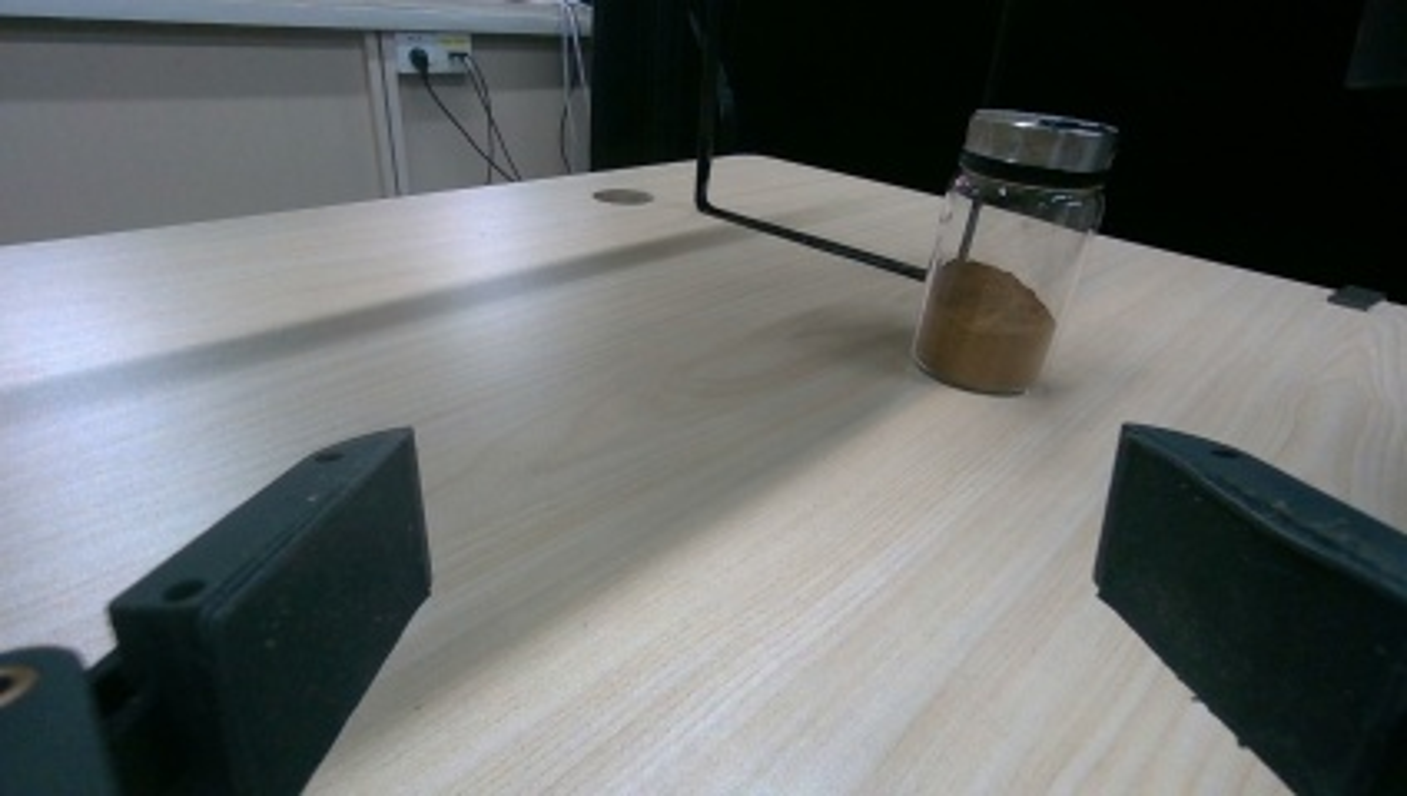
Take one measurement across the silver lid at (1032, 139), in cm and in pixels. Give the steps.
Physical span ≈ 5.0 cm
Opposite edges: (971, 130), (1112, 151)
Span in the image = √((1112 - 971)² + (151 - 130)²) = 143 px
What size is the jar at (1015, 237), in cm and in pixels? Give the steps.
Physical span ≈ 10.7 cm
Opposite edges: (977, 388), (1045, 118)
Span in the image = √((1045 - 977)² + (388 - 118)²) = 278 px
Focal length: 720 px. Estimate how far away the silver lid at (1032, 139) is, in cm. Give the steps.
Depth = focal length × physical span / span in the image = 720 × 5.0 / 143 = 25.2 cm
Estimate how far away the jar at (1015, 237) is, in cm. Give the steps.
Depth = focal length × physical span / span in the image = 720 × 10.7 / 278 = 27.7 cm
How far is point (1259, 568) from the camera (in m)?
0.068
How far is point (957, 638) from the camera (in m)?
0.183
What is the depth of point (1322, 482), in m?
0.265
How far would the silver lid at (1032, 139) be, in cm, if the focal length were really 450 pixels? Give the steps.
Depth = focal length × physical span / span in the image = 450 × 5.0 / 143 = 15.7 cm
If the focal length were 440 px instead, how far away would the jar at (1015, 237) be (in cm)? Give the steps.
Depth = focal length × physical span / span in the image = 440 × 10.7 / 278 = 16.9 cm
